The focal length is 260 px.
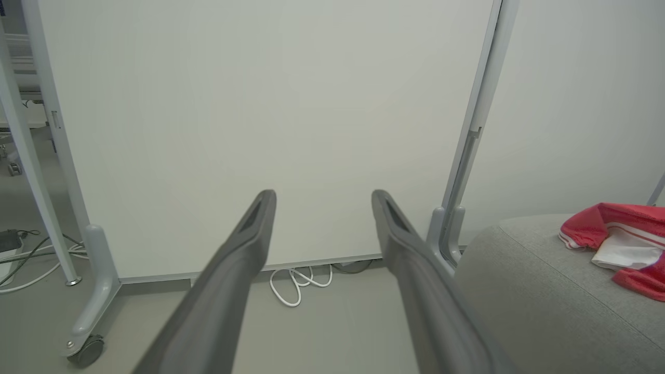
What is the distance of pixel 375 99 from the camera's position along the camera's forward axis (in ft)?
2.072

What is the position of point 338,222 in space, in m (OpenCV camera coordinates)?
(0.017, 0.127, 0.745)

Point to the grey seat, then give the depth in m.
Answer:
(530, 301), 0.425 m

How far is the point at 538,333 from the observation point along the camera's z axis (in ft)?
1.325

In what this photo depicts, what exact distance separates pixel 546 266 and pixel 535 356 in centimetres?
15.0

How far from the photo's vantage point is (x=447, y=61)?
636 millimetres

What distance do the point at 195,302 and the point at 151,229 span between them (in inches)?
27.82

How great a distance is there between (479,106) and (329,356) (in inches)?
30.04

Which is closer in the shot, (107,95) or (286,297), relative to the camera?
(107,95)

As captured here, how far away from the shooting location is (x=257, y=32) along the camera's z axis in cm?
51.8

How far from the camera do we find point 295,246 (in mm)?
741

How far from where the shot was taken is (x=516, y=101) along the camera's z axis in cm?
72.3

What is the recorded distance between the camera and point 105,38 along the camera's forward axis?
460 mm

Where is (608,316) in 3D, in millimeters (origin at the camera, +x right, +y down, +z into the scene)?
(384, 192, 330)

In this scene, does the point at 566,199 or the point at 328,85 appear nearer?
the point at 328,85

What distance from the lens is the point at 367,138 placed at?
0.666m

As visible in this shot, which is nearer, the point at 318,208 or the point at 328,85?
the point at 328,85

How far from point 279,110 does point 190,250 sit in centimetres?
43.9
